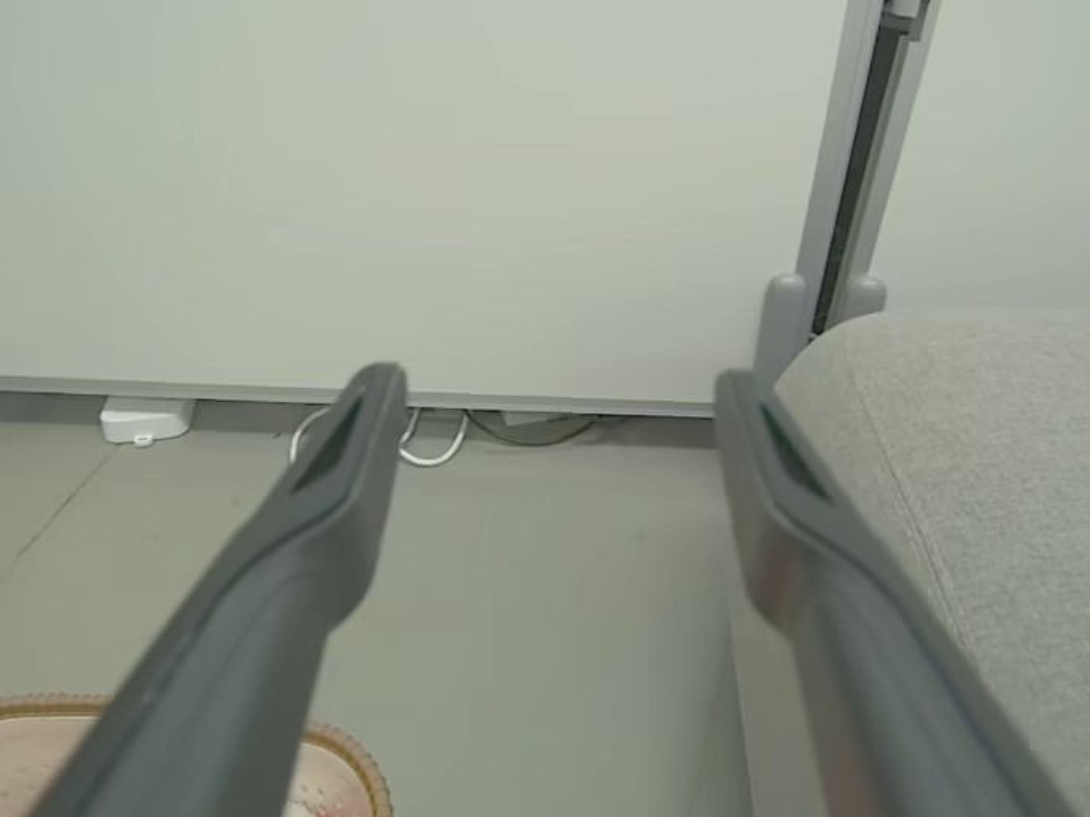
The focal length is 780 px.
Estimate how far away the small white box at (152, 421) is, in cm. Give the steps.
Real size ≈ 9.9 cm
Endpoints: (100, 420), (189, 423)
Size in the image = √((189 − 100)² + (423 − 420)²) = 89 px
Distance from the camera = focal length × real size ÷ size in the image = 780 × 9.9 ÷ 89 = 86.8 cm
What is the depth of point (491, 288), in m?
0.791
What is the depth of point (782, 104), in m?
0.686
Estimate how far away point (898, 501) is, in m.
0.358
